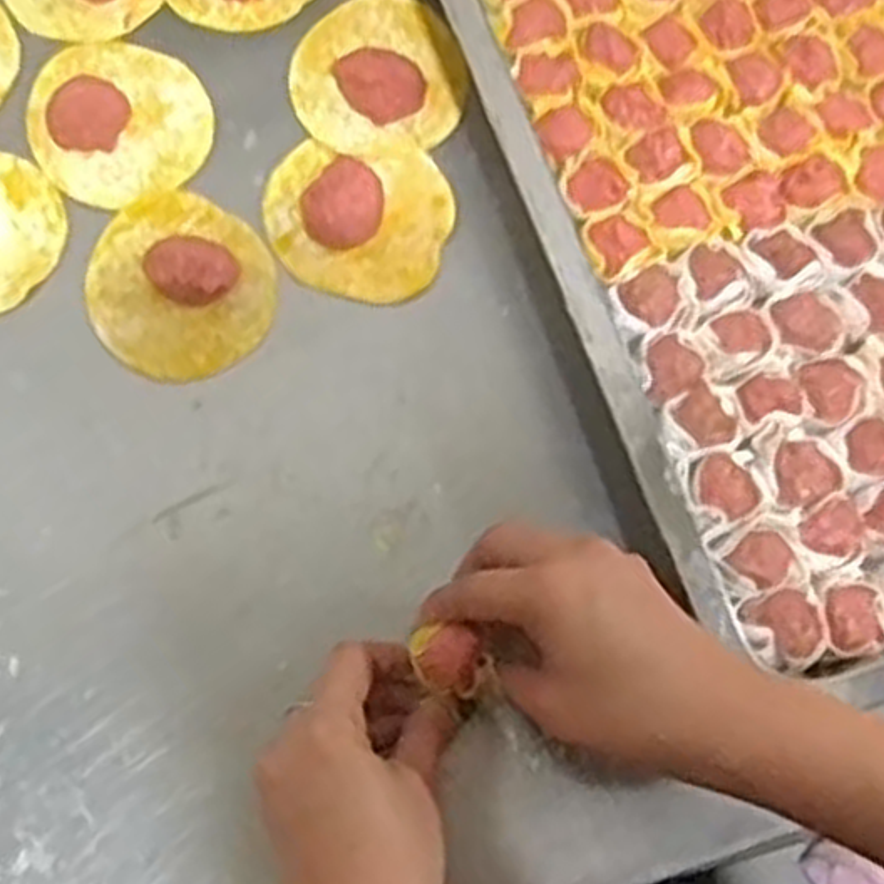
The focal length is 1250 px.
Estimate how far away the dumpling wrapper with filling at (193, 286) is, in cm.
55.3
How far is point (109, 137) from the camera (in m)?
0.576
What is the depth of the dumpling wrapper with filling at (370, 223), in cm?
56.5
